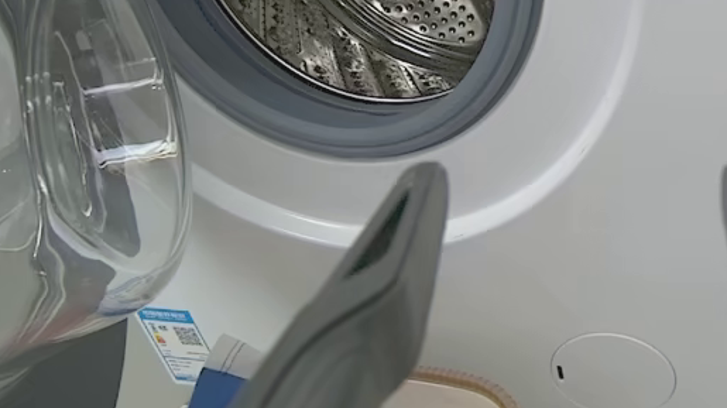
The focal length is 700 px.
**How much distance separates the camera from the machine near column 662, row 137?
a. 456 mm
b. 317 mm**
a

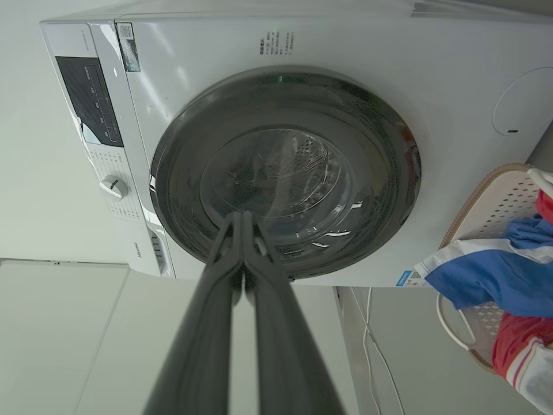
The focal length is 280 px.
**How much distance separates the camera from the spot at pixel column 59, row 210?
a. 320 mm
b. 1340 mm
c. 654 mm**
b

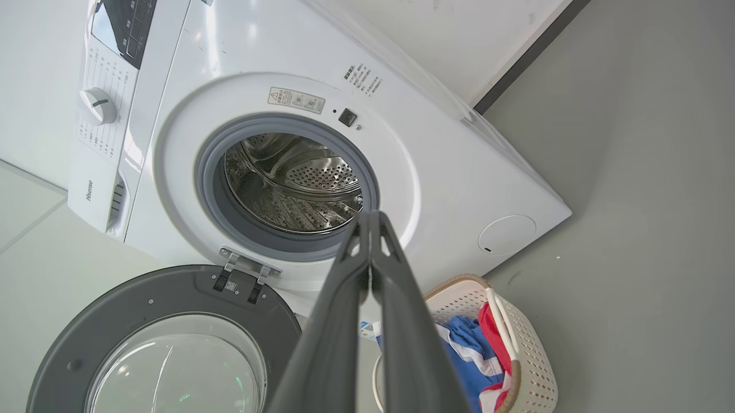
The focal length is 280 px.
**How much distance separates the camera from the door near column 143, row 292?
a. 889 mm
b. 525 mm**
b

